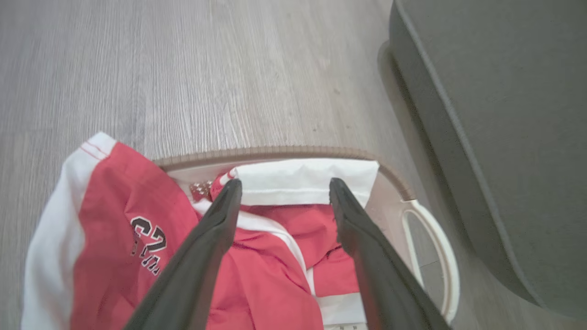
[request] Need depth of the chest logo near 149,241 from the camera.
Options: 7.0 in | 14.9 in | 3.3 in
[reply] 7.0 in
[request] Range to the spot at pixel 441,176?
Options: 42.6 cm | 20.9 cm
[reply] 42.6 cm
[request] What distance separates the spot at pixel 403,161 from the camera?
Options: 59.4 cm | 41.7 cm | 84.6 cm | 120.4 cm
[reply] 41.7 cm
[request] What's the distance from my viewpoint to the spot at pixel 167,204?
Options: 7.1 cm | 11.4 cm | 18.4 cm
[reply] 18.4 cm
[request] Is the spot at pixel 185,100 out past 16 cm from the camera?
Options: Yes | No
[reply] Yes
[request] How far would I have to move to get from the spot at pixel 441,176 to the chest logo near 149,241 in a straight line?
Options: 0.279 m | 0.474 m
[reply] 0.474 m
